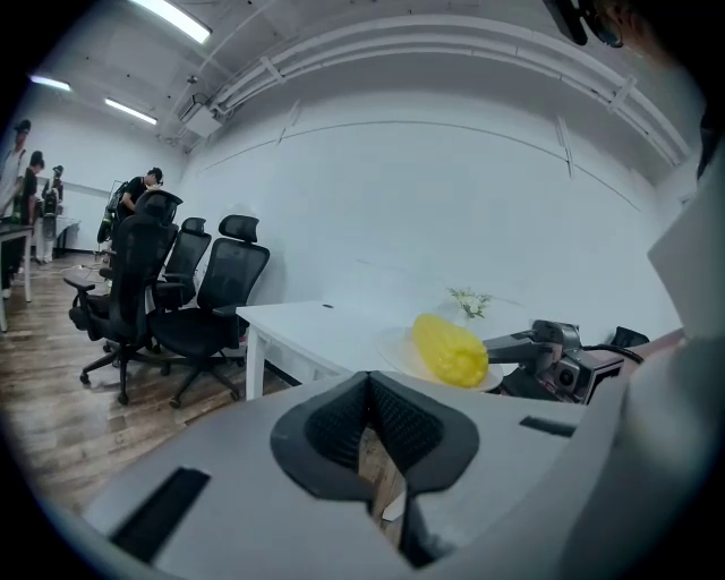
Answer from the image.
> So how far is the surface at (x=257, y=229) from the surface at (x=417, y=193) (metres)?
About 1.390 m.
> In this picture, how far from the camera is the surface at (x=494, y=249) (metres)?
About 0.823 m.
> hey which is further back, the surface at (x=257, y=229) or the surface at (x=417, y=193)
That's the surface at (x=257, y=229).
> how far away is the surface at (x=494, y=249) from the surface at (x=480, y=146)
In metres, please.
Around 0.732 m.
